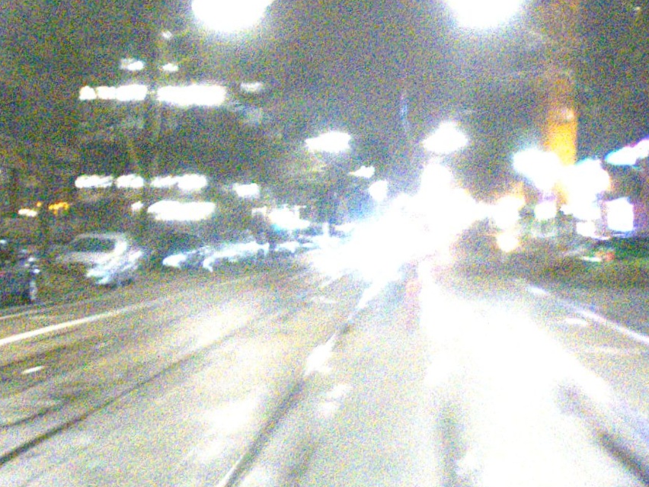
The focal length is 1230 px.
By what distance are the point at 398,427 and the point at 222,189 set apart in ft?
153

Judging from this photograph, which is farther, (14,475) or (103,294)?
(103,294)

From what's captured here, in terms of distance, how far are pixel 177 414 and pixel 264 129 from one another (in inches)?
2225

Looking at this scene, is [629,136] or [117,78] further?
[629,136]

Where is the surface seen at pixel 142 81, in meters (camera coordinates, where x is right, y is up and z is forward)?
(-6.14, 5.26, 42.52)

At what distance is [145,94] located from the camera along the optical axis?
4258 cm

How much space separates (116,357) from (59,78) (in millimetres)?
17215

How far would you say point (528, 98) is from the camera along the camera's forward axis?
4618 cm

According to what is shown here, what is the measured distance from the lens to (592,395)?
1229cm

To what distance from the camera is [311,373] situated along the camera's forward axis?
14293 mm

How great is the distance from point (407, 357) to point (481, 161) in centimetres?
5019

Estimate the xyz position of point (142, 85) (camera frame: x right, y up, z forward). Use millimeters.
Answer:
(-6127, 5126, 42561)

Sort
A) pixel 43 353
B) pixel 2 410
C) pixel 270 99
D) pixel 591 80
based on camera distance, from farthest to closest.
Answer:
1. pixel 270 99
2. pixel 591 80
3. pixel 43 353
4. pixel 2 410

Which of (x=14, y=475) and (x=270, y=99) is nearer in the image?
(x=14, y=475)

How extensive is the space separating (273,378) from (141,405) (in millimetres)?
2382

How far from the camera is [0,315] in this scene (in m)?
25.3

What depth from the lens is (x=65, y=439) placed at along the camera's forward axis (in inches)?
388

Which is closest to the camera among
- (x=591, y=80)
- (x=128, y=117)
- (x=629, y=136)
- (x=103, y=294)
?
(x=103, y=294)

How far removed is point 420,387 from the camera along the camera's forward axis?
41.2ft

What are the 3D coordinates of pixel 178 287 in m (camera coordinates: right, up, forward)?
(-5.48, -1.58, 47.36)

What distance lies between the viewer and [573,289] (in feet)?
120

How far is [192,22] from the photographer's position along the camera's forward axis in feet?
127

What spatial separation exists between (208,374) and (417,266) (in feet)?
212
